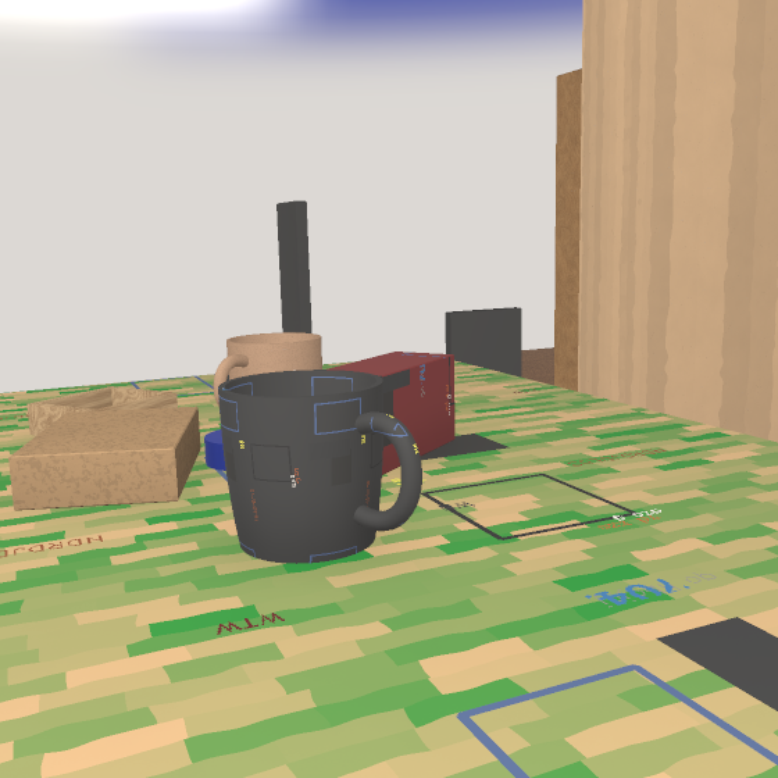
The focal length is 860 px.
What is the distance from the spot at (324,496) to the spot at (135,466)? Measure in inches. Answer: 6
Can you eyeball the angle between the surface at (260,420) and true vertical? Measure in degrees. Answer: 1
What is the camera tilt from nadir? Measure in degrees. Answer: 80
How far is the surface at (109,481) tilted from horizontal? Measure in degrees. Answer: 90
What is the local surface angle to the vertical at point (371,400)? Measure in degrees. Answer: 0
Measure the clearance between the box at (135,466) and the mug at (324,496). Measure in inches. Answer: 3
